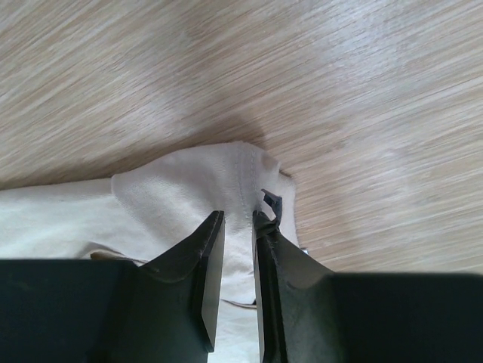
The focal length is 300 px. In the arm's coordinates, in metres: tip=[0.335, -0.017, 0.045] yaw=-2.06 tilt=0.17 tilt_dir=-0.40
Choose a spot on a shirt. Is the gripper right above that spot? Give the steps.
Shirt: pixel (240, 219)
Going straight down, the gripper lands at: (238, 196)
Offset right in the image: about 0.001 m
Offset up in the image: about -0.015 m
Image right, in the arm's axes = (cos(yaw), sin(yaw)) = (cos(-2.06), sin(-2.06)) = (-0.470, -0.883)
Image up, in the arm's axes = (-sin(yaw), cos(yaw)) = (0.883, -0.470)
Move = offset right * image right + offset up * image up = 0.001 * (-0.470, -0.883) + (-0.015) * (0.883, -0.470) = (-0.014, 0.006) m
Goal = tip + move = (0.335, -0.017) + (-0.014, 0.006) = (0.321, -0.011) m
Distance to move = sqrt((-0.014)^2 + 0.006^2) = 0.015 m
Lined up (within 0.02 m)? 0.015 < 0.02, so yes
